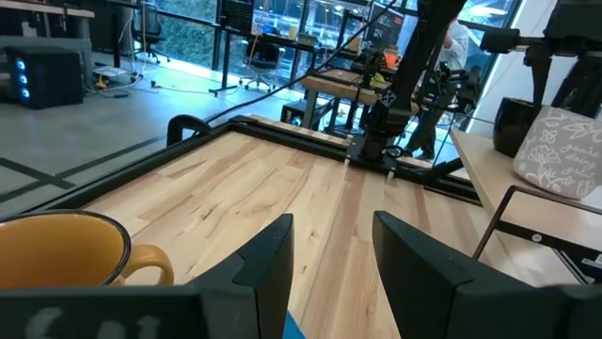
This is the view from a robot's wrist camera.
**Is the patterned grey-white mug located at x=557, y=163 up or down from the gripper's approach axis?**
Down.

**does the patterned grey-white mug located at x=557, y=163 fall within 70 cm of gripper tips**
Yep.

